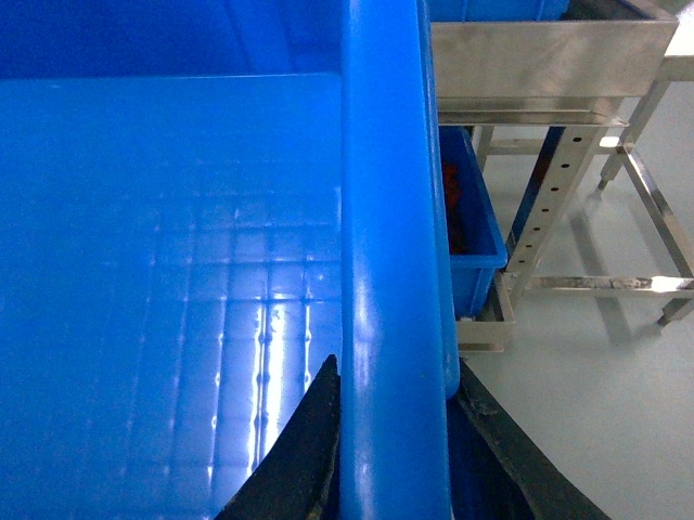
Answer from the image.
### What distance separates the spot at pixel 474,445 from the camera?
7.1 cm

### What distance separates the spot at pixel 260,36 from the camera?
26.5 cm

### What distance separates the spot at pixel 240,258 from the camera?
23.9 cm

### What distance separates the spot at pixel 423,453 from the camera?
6.7 cm

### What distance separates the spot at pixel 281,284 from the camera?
23.3 cm

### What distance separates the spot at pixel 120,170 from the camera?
25.8 cm

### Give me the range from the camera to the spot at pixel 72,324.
22.9 cm

